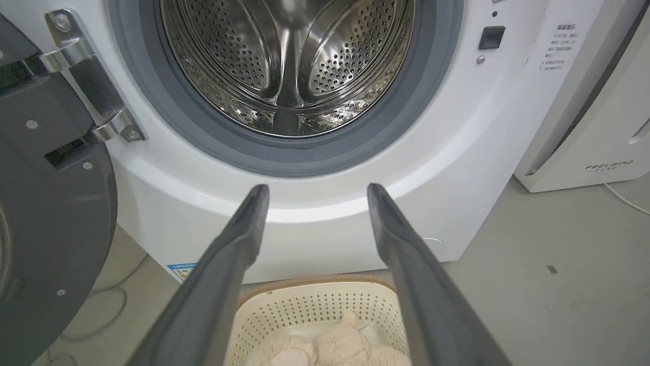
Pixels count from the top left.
**Question:** Compute the depth of the basket at [315, 304] in camera coordinates. Give it in millimetres.
**Answer:** 454 mm

**Question:** Of the two, the spot at pixel [111, 80] and the plush toy at [334, 347], which is closest to the camera?
**Answer:** The spot at pixel [111, 80]

**Question:** How far back from the lens is the spot at pixel [535, 326] in millimetres?
**Answer:** 460 mm

**Question:** Determine whether the spot at pixel [386, 323] or the spot at pixel [552, 271] is closer to the camera.
**Answer:** The spot at pixel [386, 323]

**Question:** The spot at pixel [263, 353] nearer to the lens than the spot at pixel [453, 89]? Write 1 for yes and 0 for no.
**Answer:** 0

**Question:** Say the depth of the spot at pixel [226, 214]. Give it in millimetres.
**Answer:** 379 mm

